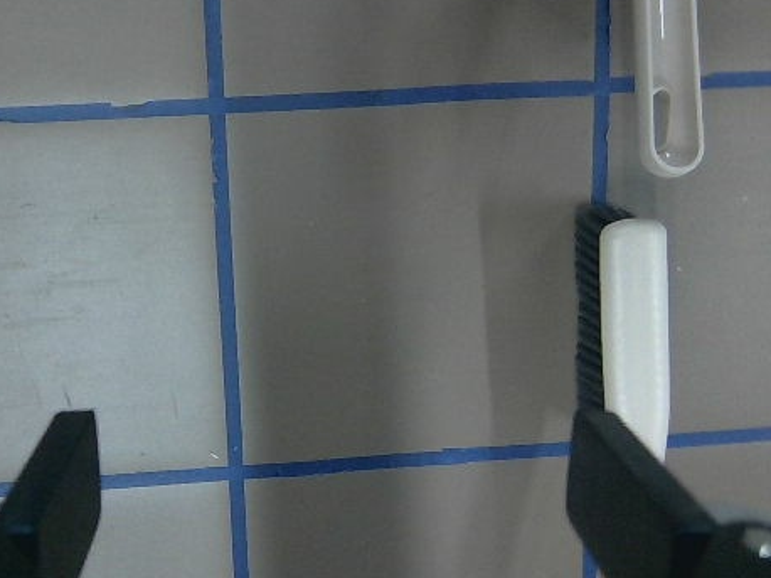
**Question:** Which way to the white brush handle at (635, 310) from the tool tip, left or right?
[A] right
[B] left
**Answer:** A

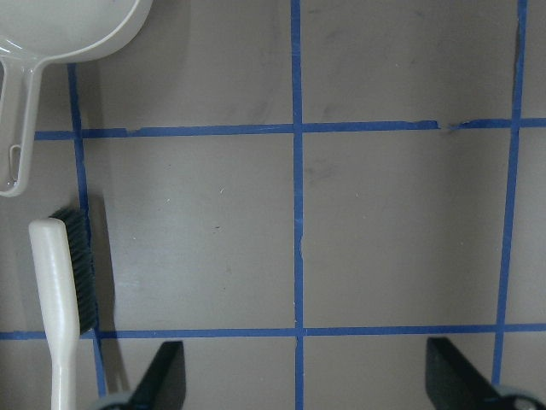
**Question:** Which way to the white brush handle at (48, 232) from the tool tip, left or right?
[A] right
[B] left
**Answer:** B

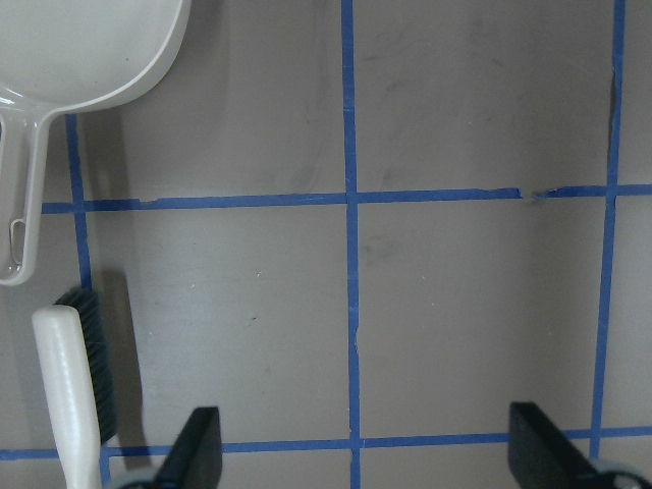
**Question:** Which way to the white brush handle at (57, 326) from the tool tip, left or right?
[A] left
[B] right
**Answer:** A

